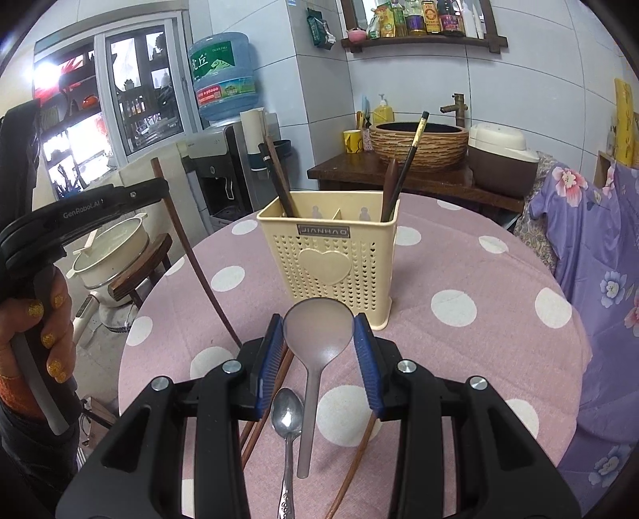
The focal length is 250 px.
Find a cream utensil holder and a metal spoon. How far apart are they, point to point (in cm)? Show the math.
Cream utensil holder: at (336, 251), depth ≈ 24.3 cm
Metal spoon: at (287, 409), depth ≈ 21.5 cm
Gap across the image ≈ 16.9 cm
Depth gap = 24.3 - 21.5 = 2.8 cm
Total distance = √(gap across the image² + depth gap²) = √(16.9² + 2.8²) = 17.1 cm
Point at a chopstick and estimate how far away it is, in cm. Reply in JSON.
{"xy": [287, 365], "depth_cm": 27.5}
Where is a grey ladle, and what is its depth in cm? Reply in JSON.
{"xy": [318, 327], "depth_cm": 12.5}
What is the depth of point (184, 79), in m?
0.813
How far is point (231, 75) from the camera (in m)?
0.705
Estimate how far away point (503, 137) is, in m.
0.452
